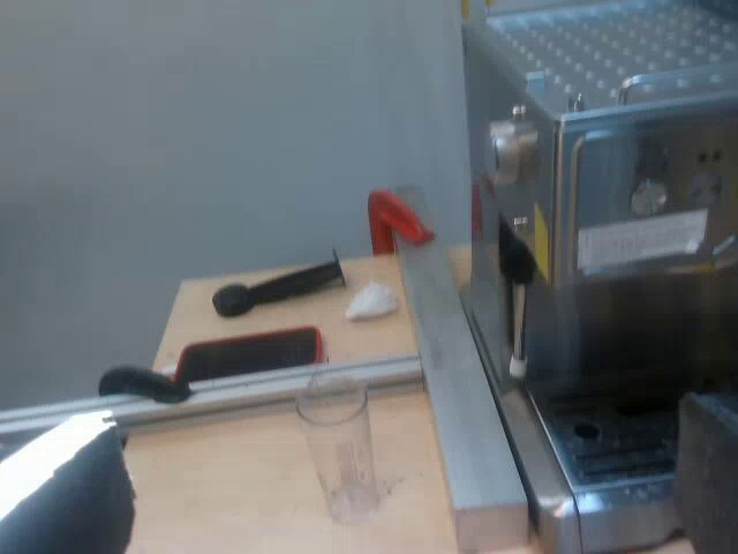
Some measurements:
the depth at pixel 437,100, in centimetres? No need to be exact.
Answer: 112cm or so.
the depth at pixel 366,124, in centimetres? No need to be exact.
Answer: 113cm or so.
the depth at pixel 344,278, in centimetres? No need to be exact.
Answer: 85cm or so.
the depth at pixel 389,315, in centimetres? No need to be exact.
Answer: 78cm or so.
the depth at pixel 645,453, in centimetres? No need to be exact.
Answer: 50cm or so.
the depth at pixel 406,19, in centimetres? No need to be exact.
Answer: 106cm or so.
